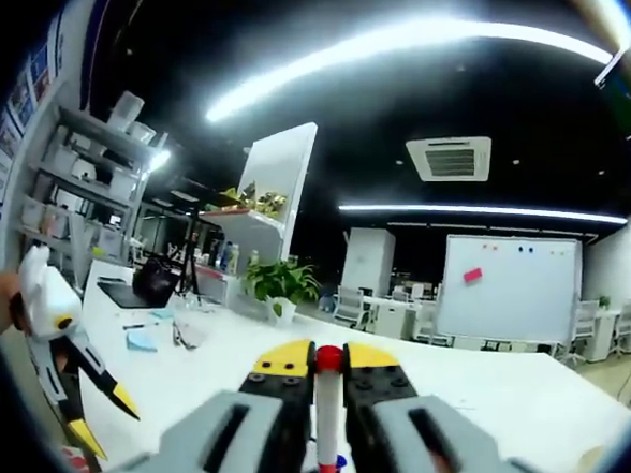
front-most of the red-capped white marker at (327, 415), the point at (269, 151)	red-capped white marker at (327, 415)
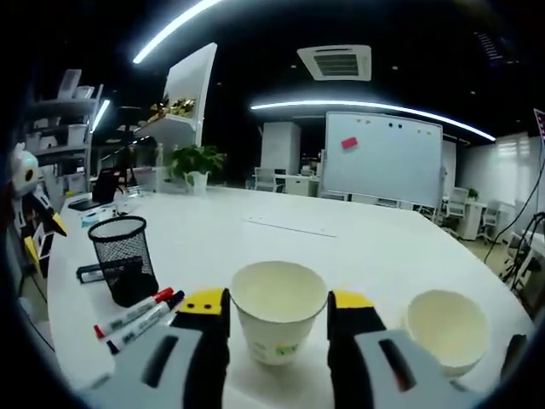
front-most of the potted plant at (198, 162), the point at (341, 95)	potted plant at (198, 162)
